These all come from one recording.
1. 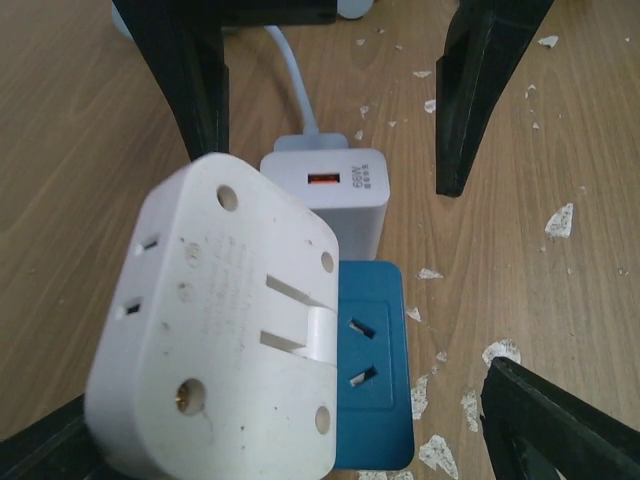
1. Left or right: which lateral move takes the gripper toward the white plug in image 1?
left
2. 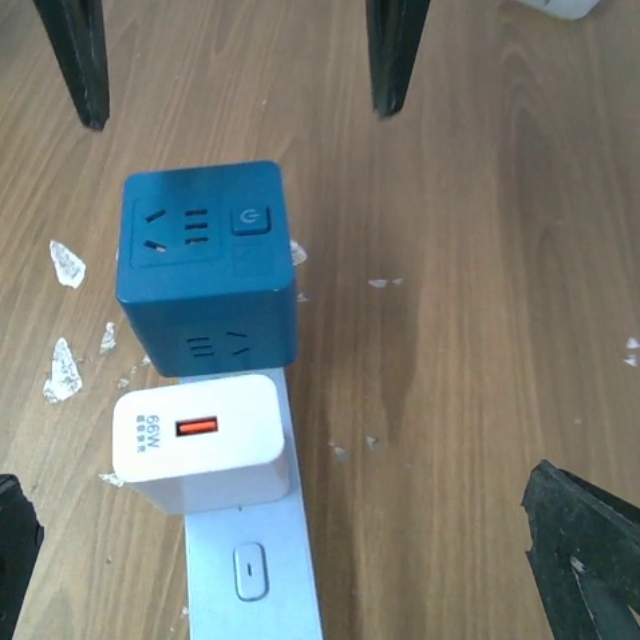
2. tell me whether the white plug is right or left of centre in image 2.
left
